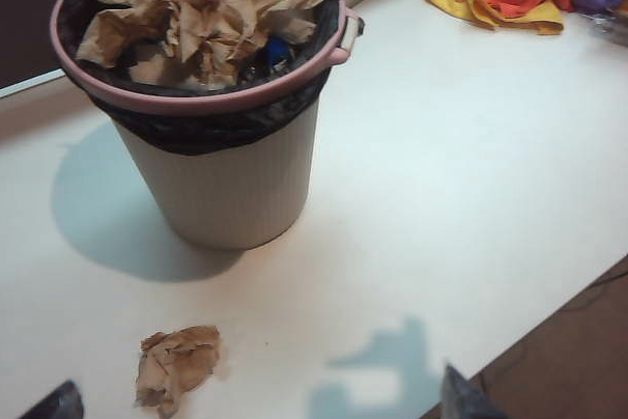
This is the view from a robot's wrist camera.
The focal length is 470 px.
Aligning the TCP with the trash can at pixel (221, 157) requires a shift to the left.
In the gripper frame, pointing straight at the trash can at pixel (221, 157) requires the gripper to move down.
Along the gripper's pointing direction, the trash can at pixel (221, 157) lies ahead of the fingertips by 31.0 cm.
